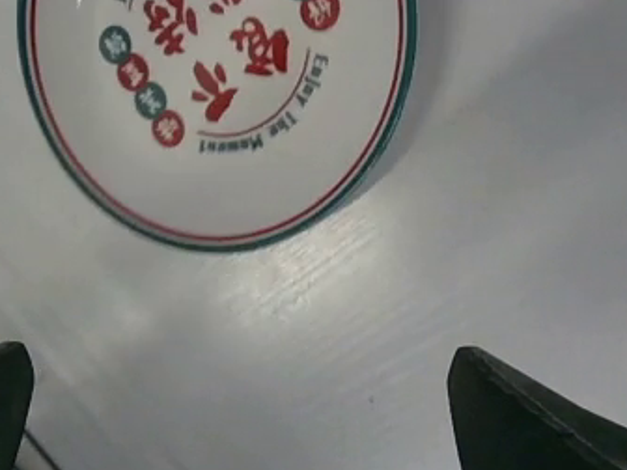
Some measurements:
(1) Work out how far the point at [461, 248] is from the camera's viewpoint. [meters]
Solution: 0.302
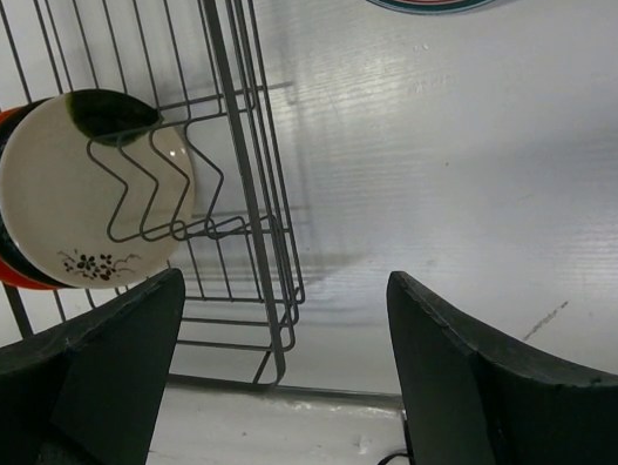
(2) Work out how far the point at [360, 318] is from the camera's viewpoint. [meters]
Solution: 0.384
